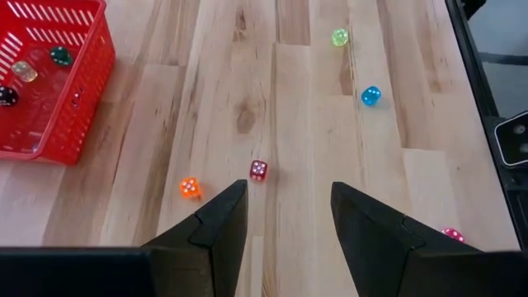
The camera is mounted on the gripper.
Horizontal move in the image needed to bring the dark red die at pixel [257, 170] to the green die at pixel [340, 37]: right.
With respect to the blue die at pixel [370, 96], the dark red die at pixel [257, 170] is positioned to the left in the frame.
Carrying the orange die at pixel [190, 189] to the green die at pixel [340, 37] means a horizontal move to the right in the frame.
